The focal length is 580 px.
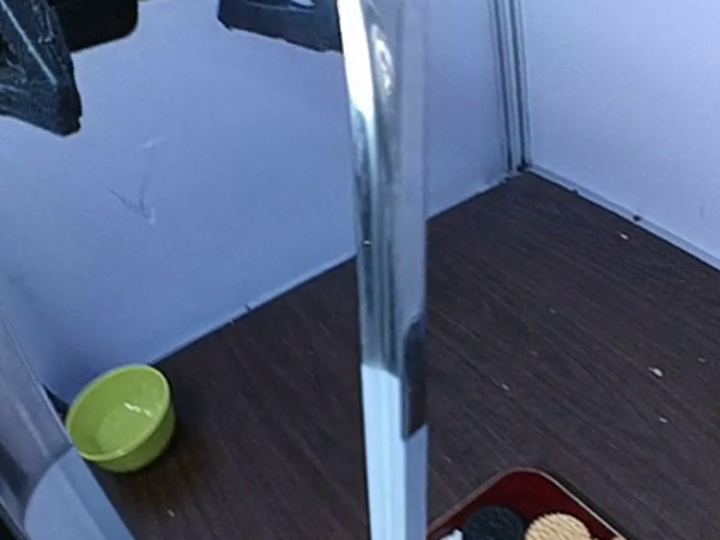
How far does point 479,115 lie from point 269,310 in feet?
1.290

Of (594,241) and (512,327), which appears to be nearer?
(512,327)

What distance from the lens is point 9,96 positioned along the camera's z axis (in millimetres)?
112

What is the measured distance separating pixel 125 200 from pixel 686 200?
0.633 metres

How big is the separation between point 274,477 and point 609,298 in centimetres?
37.5

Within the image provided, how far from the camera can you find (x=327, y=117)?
0.671 metres

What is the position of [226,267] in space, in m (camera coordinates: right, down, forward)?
(-0.161, -0.004, 0.691)

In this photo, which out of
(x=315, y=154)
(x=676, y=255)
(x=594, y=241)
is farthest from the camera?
(x=315, y=154)

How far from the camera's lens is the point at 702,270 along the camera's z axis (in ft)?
1.846

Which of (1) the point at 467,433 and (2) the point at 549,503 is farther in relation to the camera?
(1) the point at 467,433

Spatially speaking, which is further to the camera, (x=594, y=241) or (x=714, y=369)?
(x=594, y=241)

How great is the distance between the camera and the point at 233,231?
2.217 ft

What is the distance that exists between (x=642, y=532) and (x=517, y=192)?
0.499 metres

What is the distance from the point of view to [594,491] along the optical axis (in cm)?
39.6

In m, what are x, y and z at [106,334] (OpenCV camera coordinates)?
(-0.303, 0.073, 0.648)

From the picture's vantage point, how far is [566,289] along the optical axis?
0.583m

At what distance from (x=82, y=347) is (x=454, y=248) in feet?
1.510

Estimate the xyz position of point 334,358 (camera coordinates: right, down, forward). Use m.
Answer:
(-0.026, 0.087, 0.572)

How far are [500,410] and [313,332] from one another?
8.73 inches

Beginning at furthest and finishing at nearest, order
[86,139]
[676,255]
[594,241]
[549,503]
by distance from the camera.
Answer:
[594,241] > [676,255] > [86,139] > [549,503]

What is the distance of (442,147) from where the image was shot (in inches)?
30.44

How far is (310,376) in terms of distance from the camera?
560mm

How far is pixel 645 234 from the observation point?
2.066 ft
